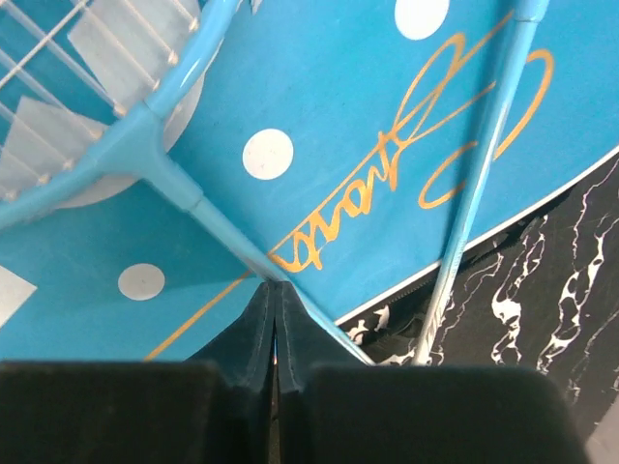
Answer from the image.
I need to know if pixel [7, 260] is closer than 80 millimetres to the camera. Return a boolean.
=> false
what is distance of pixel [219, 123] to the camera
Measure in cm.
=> 12.7
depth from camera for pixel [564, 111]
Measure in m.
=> 0.169
